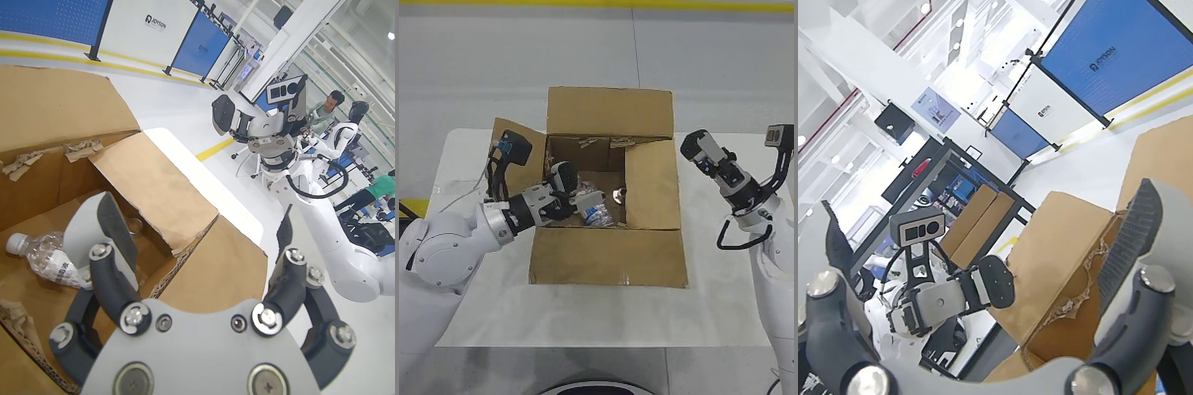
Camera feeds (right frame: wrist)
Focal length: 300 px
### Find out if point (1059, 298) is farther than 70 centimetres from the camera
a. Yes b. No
b. No

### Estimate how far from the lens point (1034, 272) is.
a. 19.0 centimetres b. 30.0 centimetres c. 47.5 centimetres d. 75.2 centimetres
c. 47.5 centimetres

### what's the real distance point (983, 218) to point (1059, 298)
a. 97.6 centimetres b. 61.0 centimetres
b. 61.0 centimetres

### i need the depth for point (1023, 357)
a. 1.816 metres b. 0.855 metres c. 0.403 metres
c. 0.403 metres

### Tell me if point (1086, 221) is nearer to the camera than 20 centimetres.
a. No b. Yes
a. No

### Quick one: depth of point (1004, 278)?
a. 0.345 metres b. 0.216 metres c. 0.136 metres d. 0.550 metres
a. 0.345 metres

